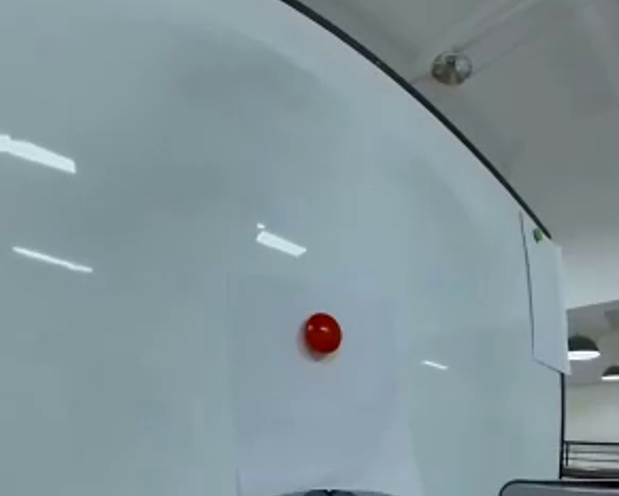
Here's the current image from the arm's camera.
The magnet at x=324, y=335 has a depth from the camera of 9 inches.
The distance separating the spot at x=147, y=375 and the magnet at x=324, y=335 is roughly 5 inches.
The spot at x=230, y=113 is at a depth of 10 inches.
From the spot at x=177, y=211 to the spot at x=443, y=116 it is 17 inches.
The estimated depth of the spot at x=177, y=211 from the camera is 8 inches.
